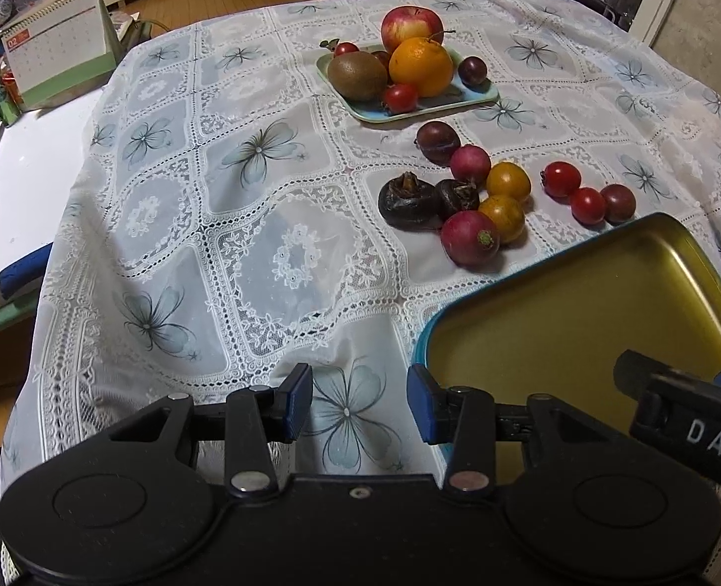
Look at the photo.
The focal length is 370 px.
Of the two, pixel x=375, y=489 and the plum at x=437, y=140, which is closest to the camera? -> Pixel x=375, y=489
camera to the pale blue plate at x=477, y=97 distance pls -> Around 37.2 cm
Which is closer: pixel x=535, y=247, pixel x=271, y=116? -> Pixel x=535, y=247
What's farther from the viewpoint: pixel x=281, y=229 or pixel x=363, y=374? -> Pixel x=281, y=229
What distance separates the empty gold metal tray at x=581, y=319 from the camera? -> Around 24.0 cm
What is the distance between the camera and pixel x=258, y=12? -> Around 49.0 cm
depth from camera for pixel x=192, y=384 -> Around 22.4 cm
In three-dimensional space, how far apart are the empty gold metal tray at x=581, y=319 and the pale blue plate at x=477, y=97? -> Around 28.0 cm
